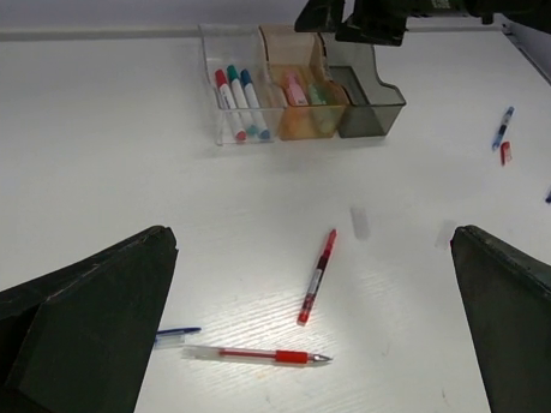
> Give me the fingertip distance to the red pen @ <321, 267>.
35.3 cm
